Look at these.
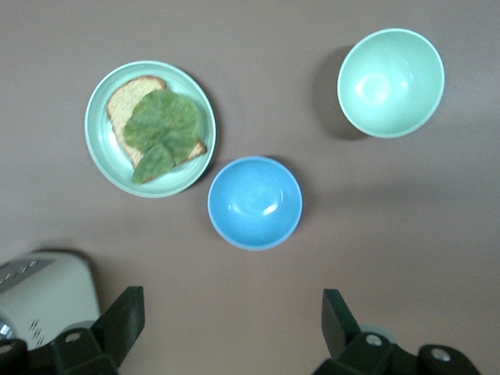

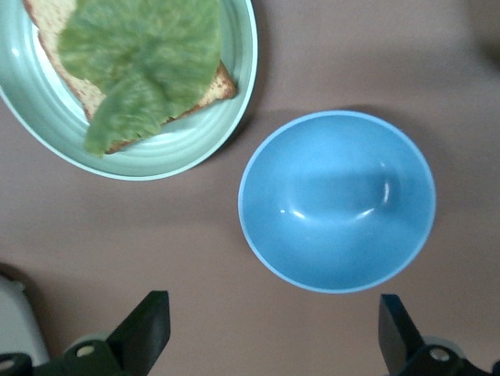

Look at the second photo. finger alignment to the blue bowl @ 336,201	4 centimeters to the right and 3 centimeters up
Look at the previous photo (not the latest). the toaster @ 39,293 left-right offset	28 centimeters to the left
